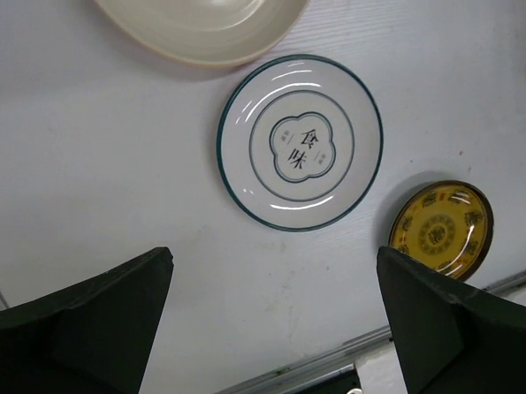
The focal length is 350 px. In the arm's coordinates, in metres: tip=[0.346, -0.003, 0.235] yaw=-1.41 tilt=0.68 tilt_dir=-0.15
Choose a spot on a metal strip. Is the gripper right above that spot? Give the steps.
Metal strip: at (276, 384)
Spot straight below the gripper: (228, 184)
Gap right in the picture: about 0.052 m
Gap up in the picture: about -0.272 m
Picture right, in the arm's axes = (cos(yaw), sin(yaw)) = (cos(-1.41), sin(-1.41)) = (0.160, -0.987)
Picture up, in the arm's axes = (-sin(yaw), cos(yaw)) = (0.987, 0.160)
Move = gap right * picture right + gap up * picture up = 0.052 * (0.160, -0.987) + (-0.272) * (0.987, 0.160) = (-0.260, -0.095) m
Target = tip + move = (0.346, -0.003) + (-0.260, -0.095) = (0.086, -0.098) m
Length of the move = sqrt((-0.260)^2 + (-0.095)^2) = 0.277 m
Lined up (within 0.02 m)? 0.277 >= 0.02, so no
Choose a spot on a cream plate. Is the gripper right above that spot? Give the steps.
Cream plate: at (299, 149)
Spot straight below the gripper: (228, 184)
Gap right in the picture: about 0.077 m
Gap up in the picture: about 0.031 m
Picture right, in the arm's axes = (cos(yaw), sin(yaw)) = (cos(-1.41), sin(-1.41)) = (0.160, -0.987)
Picture up, in the arm's axes = (-sin(yaw), cos(yaw)) = (0.987, 0.160)
Move = gap right * picture right + gap up * picture up = 0.077 * (0.160, -0.987) + 0.031 * (0.987, 0.160) = (0.043, -0.071) m
Target = tip + move = (0.346, -0.003) + (0.043, -0.071) = (0.389, -0.074) m
Length of the move = sqrt(0.043^2 + (-0.071)^2) = 0.083 m
Lined up (within 0.02 m)? 0.083 >= 0.02, so no
